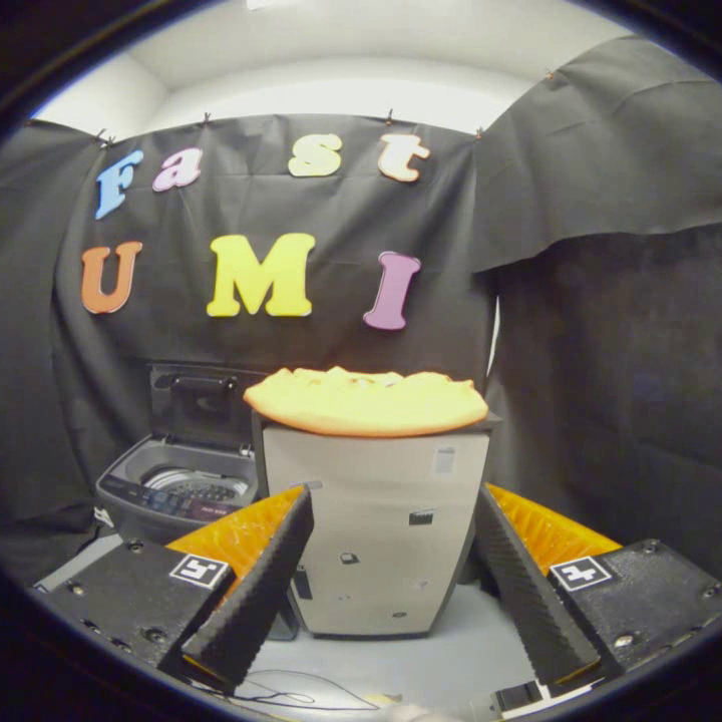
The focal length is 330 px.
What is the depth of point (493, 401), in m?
1.109
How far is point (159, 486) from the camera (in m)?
0.650
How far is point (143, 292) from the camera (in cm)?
86.5
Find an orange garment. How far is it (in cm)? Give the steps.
Pixel: (337, 402)
Endpoints: (244, 397), (487, 408)
Size in pixels = sqrt((487 - 244)**2 + (408 - 397)**2) = 243 px
Physical size ~ 37.2 cm
Depth = focal length * physical size / size in pixels = 330 * 37.2 / 243 = 50.5 cm
